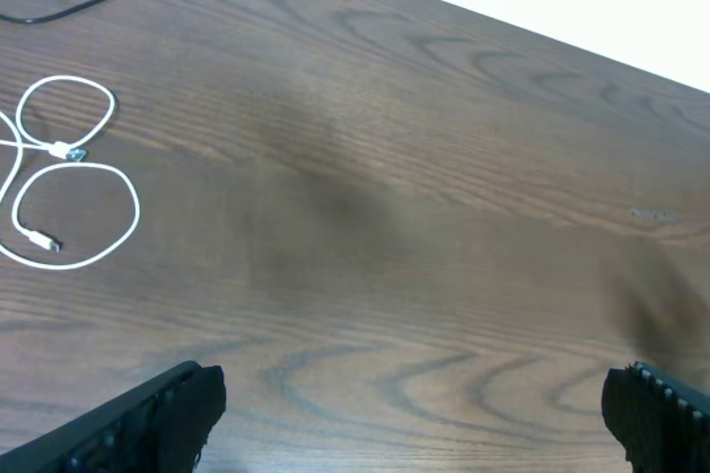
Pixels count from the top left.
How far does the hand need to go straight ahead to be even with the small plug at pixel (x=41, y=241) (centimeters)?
25.7 cm
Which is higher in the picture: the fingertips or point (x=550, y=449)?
the fingertips
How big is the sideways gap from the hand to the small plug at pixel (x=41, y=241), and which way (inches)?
12.9 in to the left
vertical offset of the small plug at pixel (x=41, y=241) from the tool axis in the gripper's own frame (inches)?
3.6 in down
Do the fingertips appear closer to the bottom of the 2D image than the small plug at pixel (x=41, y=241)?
yes
